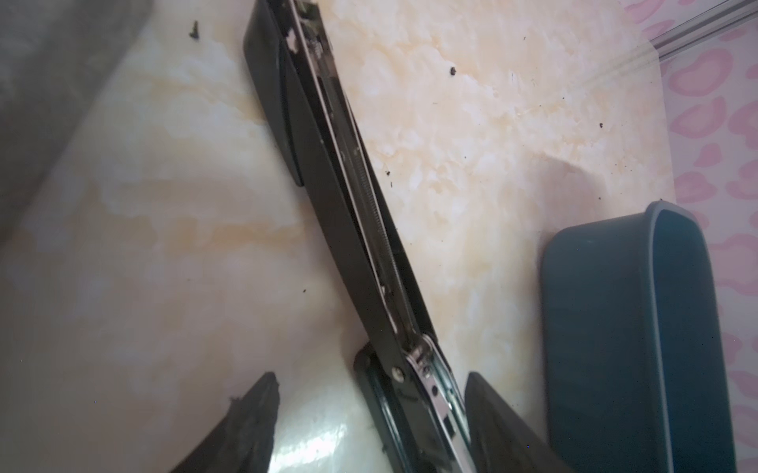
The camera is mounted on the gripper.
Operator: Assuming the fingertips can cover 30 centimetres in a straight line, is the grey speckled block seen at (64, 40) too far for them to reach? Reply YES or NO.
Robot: NO
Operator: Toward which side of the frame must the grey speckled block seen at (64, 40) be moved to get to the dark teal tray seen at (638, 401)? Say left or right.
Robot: right
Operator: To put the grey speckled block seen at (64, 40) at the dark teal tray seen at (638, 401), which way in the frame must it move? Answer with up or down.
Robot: down
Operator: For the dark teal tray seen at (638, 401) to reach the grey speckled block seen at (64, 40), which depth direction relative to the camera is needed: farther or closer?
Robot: closer
